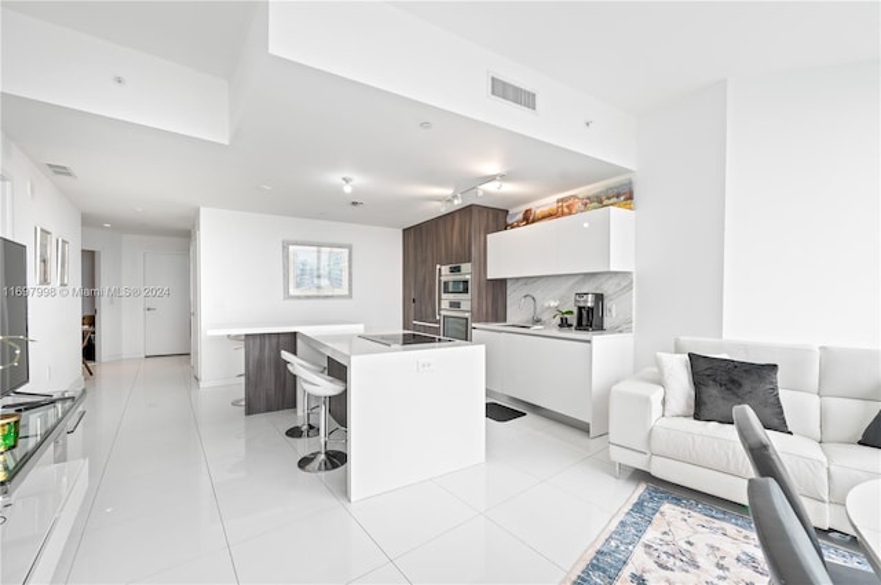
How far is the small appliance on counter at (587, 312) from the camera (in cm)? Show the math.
Opposite edges: (589, 292), (589, 331)
Physical size ≈ 39.9 cm
Size in pixels = 331 - 292 = 39 px
Focal length ≈ 380 px
Distance = focal length × physical size / size in pixels = 380 × 39.9 / 39 = 388.8 cm
